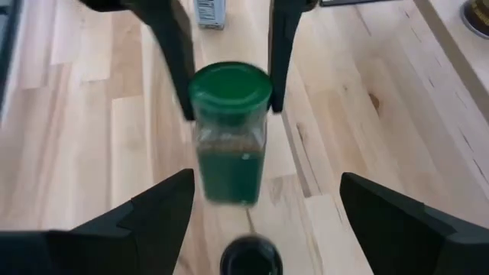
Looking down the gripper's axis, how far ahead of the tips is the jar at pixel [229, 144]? ~0.9 in
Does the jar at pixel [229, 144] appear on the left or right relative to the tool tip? Left
